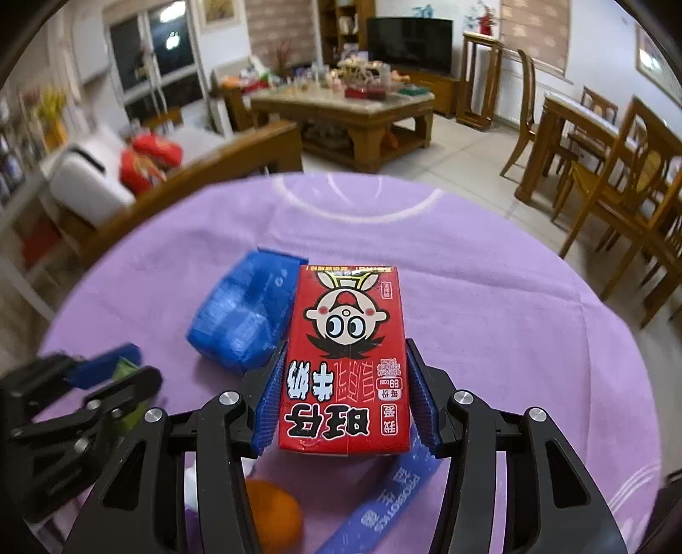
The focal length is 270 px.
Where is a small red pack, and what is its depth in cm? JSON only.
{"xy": [344, 389], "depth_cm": 9.5}
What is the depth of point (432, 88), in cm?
221.7
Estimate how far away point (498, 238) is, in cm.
17.7
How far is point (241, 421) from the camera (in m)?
0.07
